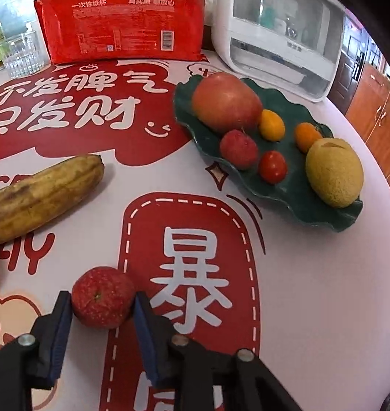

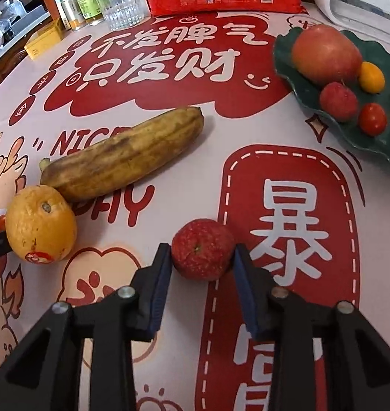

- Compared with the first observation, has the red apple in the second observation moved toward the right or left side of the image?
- right
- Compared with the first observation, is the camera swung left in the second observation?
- yes
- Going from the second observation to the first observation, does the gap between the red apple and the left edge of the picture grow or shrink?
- shrink
